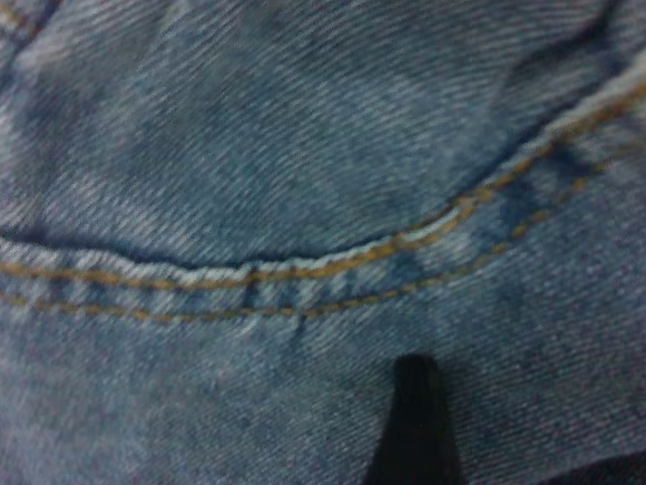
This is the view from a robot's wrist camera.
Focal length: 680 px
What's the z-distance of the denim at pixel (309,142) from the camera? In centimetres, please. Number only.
11.7
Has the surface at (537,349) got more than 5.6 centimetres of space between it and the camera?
Yes.
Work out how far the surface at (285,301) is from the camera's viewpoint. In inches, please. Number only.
4.9
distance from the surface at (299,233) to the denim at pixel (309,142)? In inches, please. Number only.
0.6
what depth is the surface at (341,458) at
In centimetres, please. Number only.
12.8
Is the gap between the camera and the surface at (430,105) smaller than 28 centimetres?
Yes.
